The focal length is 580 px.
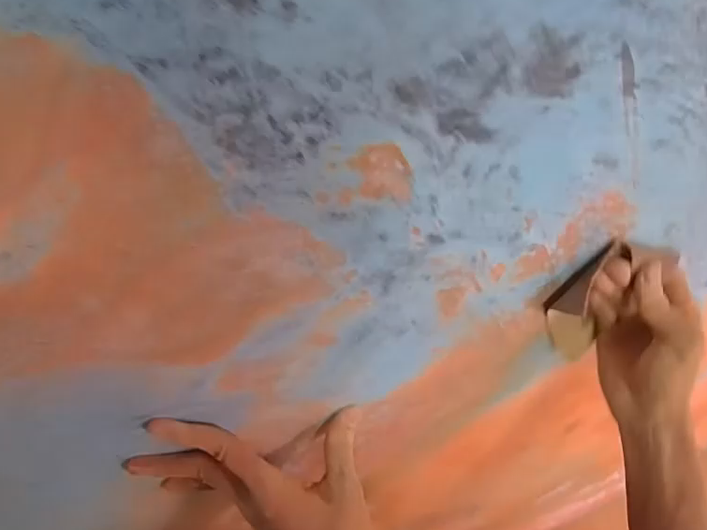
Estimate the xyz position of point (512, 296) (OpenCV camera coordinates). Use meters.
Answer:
(0.091, 0.018, 0.323)

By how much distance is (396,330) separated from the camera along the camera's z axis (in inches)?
12.50

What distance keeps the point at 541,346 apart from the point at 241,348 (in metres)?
0.214

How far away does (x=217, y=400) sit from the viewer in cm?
31.6

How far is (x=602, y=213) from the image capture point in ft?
0.945

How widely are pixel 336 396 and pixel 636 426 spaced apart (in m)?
0.196

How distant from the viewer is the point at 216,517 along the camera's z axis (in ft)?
1.464

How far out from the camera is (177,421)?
314mm

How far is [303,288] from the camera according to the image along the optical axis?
0.882 ft

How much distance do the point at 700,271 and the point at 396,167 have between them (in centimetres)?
27.5

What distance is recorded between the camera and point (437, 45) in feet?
0.622

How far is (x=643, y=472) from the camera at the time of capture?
322 millimetres

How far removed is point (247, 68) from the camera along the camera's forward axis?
178 millimetres

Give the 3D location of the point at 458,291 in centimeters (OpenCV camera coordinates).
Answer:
(5.6, 1.4, 30.6)

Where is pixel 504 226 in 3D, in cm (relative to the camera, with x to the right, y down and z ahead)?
(7.3, -1.9, 27.6)
